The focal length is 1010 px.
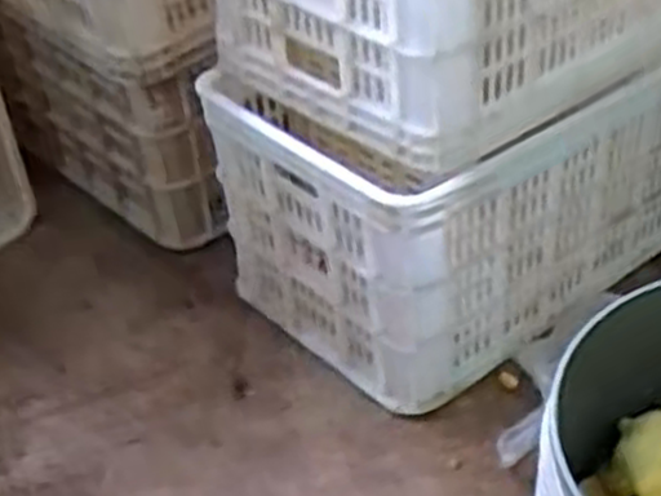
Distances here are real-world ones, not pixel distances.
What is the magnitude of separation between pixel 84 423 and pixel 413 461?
1.194ft

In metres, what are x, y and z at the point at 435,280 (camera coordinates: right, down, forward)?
(0.105, 0.033, 0.991)

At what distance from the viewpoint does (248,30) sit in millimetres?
1095

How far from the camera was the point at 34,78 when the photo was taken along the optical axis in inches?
57.39

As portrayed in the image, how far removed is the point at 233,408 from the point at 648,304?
562 millimetres

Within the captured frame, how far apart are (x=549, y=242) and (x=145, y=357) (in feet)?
1.641

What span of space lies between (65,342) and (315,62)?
459 millimetres

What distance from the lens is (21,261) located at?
133.7 cm

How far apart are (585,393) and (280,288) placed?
593mm

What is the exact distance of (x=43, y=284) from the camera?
1296mm

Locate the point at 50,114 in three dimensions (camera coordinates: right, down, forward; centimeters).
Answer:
(-37.9, -18.1, 148.0)

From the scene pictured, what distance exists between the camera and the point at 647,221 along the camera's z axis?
1.263 m

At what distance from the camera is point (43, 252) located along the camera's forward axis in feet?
4.376

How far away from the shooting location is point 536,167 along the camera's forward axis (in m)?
0.971

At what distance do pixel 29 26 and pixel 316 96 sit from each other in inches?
19.92

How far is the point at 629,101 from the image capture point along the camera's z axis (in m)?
1.076

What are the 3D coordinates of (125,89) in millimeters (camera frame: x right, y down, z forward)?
(-234, -182, 1244)

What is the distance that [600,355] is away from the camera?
2.264 ft
